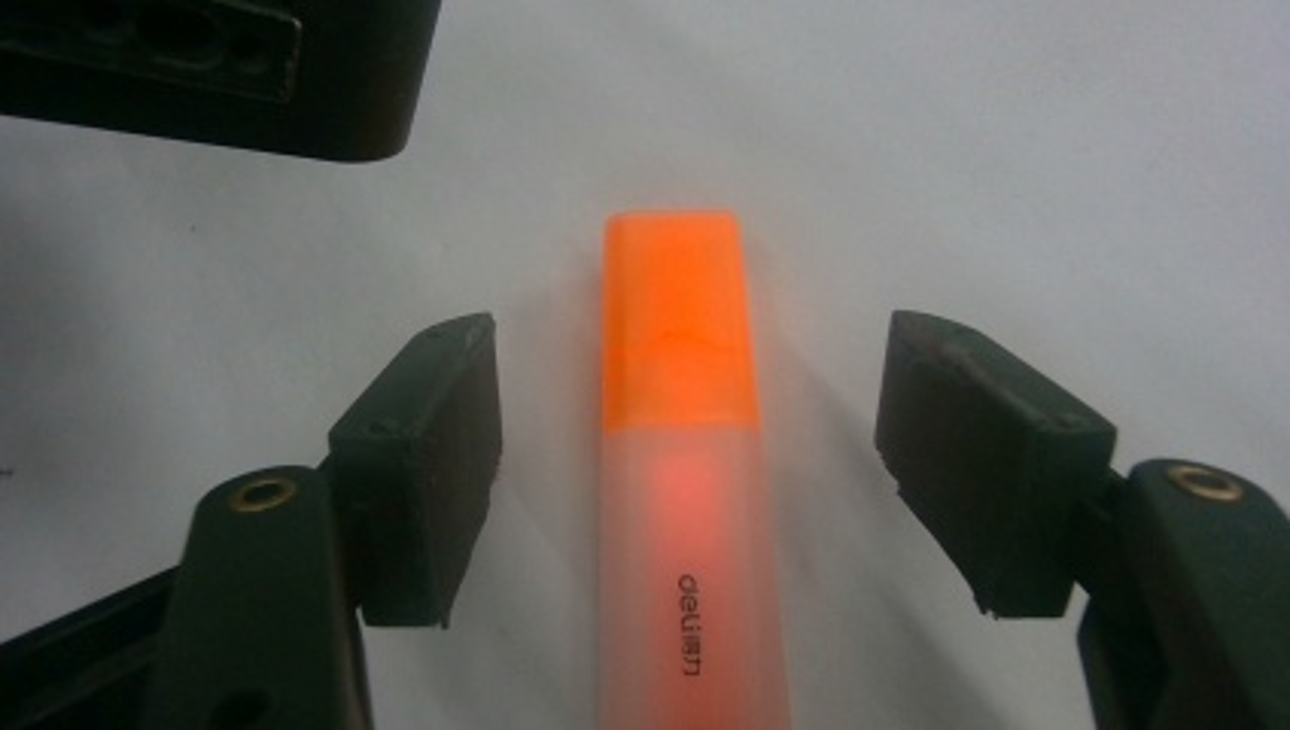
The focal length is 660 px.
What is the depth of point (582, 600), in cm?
10.2
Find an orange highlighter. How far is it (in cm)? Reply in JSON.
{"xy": [679, 469], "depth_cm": 9.4}
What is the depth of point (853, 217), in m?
0.134
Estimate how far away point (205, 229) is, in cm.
13.4
